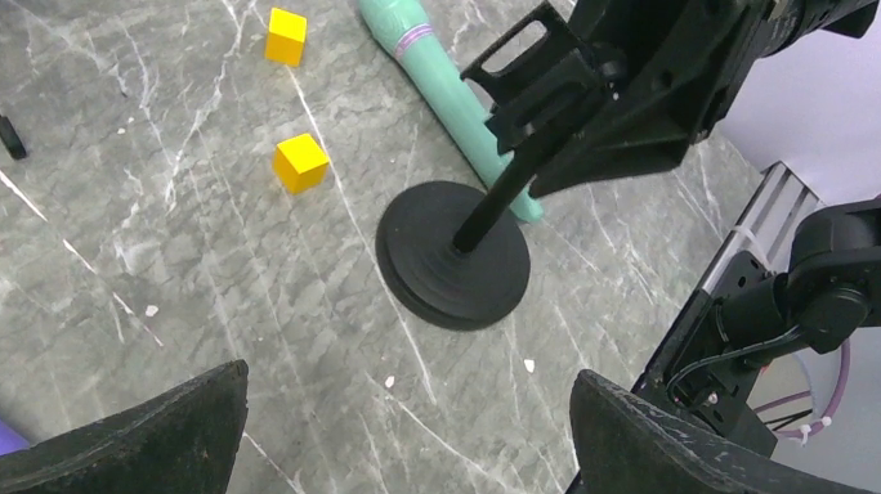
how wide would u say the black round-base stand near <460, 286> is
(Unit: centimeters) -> about 7.5 cm
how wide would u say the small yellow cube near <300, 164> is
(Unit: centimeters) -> about 3.3 cm
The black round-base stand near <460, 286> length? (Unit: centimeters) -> about 11.4 cm
